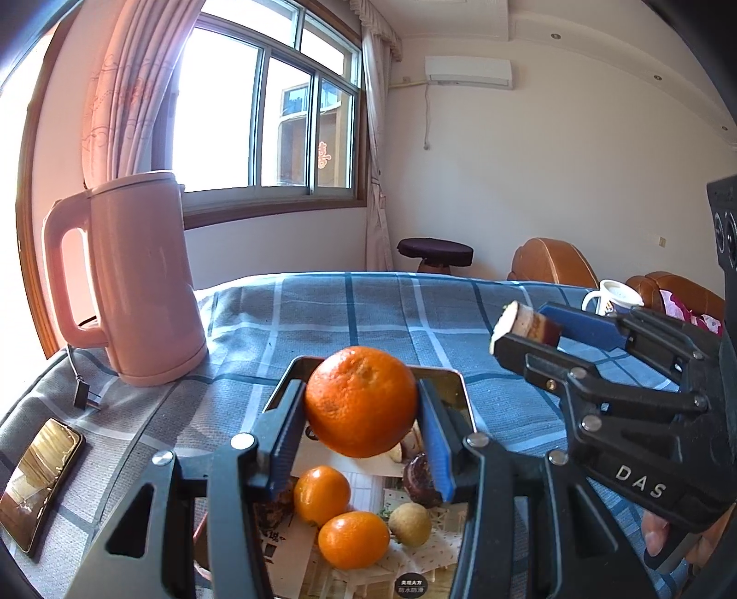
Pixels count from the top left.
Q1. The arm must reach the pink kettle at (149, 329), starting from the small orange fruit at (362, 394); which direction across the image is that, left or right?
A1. Left

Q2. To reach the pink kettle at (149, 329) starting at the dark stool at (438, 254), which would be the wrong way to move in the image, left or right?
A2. Right

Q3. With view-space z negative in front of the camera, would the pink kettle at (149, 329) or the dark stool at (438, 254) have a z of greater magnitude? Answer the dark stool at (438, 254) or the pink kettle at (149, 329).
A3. The dark stool

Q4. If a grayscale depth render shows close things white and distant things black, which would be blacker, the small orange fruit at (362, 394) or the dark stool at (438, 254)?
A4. The dark stool

